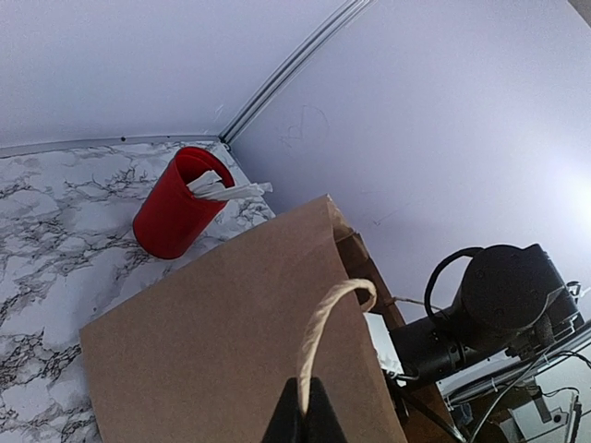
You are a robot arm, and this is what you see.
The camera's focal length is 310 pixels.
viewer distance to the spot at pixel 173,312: 0.22 m.
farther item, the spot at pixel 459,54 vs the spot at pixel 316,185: The spot at pixel 316,185.
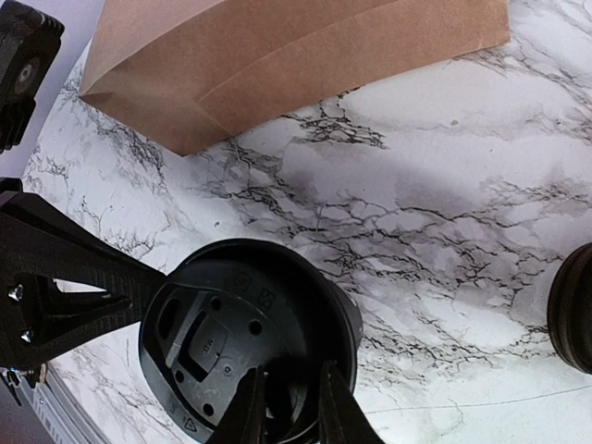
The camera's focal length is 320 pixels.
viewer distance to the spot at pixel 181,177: 0.28 m.
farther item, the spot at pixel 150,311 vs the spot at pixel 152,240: The spot at pixel 152,240.
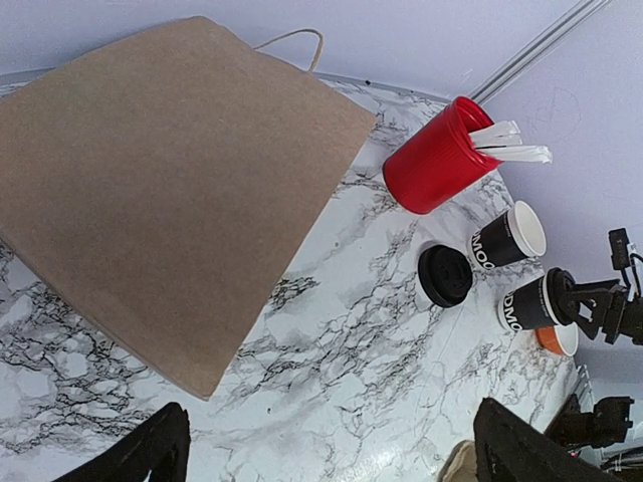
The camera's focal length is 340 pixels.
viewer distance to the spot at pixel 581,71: 0.54 m.
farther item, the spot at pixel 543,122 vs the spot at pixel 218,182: The spot at pixel 543,122.
